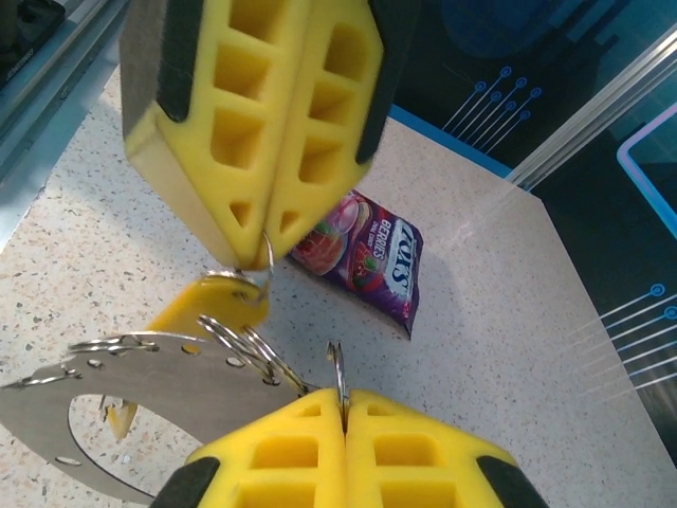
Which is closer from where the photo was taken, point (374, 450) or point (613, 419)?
point (374, 450)

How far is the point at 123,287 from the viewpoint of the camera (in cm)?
26.8

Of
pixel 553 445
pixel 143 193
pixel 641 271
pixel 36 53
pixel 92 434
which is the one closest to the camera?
pixel 92 434

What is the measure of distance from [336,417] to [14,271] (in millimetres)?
251

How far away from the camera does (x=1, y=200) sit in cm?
26.5

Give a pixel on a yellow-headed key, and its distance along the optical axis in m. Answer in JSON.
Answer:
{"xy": [206, 307], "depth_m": 0.099}

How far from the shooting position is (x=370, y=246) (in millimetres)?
379

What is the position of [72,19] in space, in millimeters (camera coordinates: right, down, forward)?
(-256, -228, 392)

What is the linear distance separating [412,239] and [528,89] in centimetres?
45.0

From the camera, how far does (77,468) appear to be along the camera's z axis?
0.150 m

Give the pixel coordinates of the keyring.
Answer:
(139, 383)

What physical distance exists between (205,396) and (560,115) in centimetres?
81.4

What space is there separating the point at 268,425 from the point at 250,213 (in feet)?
0.141

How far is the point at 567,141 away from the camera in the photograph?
0.743m

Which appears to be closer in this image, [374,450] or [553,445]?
[374,450]

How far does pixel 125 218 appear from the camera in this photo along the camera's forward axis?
11.70 inches

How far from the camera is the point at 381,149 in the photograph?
1.855 feet

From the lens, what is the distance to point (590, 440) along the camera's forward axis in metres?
0.435

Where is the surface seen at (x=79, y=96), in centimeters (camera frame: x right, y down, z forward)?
(-22.2, -13.8, 35.0)
